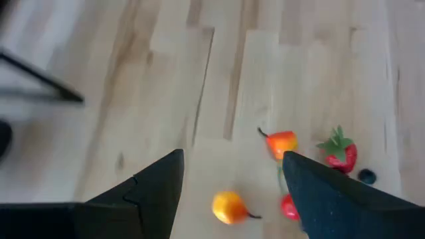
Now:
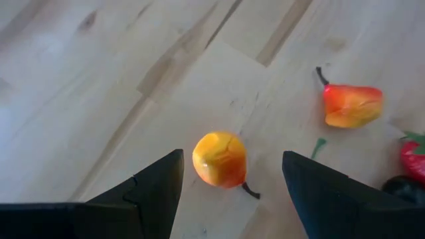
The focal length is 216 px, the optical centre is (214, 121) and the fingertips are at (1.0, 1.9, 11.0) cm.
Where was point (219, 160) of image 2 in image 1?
[227, 209]
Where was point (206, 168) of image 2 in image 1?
[223, 217]
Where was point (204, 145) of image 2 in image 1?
[216, 205]
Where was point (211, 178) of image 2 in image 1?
[228, 221]
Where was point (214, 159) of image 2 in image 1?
[225, 210]
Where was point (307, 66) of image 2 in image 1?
[252, 128]
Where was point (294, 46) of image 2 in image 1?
[240, 120]
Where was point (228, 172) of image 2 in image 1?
[236, 214]
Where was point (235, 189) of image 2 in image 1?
[245, 219]
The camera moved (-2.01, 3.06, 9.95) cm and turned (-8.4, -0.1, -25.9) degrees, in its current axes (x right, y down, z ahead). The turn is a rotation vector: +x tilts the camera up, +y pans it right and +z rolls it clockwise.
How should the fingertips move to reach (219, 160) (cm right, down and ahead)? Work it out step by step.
Same point in image 1: (227, 209)
Lens distortion: small
Corrected for the turn = (227, 209) rotated by (8.4, 0.1, 25.9) degrees = (196, 172)
Disparity in x = 196 - 219 = -23 px
Pixels from centre = 196 - 214 = -18 px
Depth = (focal length * move right - pixels from centre * move ahead) / disparity = (216 * (-2.01) - (-18) * 9.95) / (-23) = (-434.16 - (-179.1)) / (-23) = -255.06 / (-23) = 11.1 cm
Right of the camera = (x - centre x) * depth / focal length = (219 - 214) * 11.1 / 216 = 0.3 cm
Down from the camera = (y - centre y) * depth / focal length = (160 - 121) * 11.1 / 216 = 2.0 cm
Offset = (right, down, depth) - fingertips = (0.3, 2.0, 11.1) - (1.0, 1.9, 11.0) = (-0.7, 0.1, 0.1) cm
Between the fingers? yes
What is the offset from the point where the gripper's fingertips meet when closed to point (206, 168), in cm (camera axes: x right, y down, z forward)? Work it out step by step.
Same point in image 1: (223, 217)
Lens distortion: small
Corrected for the turn = (223, 217) rotated by (8.4, 0.1, 25.9) degrees = (189, 177)
Disparity in x = 189 - 206 = -17 px
Pixels from centre = 189 - 214 = -25 px
Depth = (focal length * move right - pixels from centre * move ahead) / disparity = (216 * (-2.01) - (-25) * 9.95) / (-17) = (-434.16 - (-248.75)) / (-17) = -185.41 / (-17) = 10.9 cm
Right of the camera = (x - centre x) * depth / focal length = (206 - 214) * 10.9 / 216 = -0.4 cm
Down from the camera = (y - centre y) * depth / focal length = (168 - 121) * 10.9 / 216 = 2.4 cm
Offset = (right, down, depth) - fingertips = (-0.4, 2.4, 10.9) - (1.0, 1.9, 11.0) = (-1.4, 0.5, -0.1) cm
Between the fingers? yes
